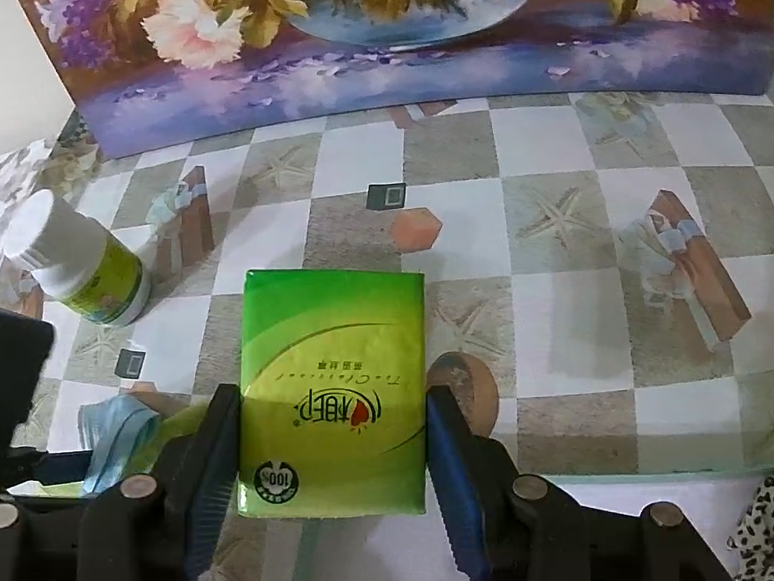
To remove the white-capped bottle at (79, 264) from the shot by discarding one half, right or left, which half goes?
left
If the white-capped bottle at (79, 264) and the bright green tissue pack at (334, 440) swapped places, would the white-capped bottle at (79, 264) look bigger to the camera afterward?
yes
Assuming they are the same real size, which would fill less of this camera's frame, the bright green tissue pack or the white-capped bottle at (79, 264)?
the white-capped bottle
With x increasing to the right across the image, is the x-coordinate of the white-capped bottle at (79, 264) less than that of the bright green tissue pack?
yes
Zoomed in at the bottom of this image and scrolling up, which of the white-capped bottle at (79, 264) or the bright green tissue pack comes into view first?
the bright green tissue pack
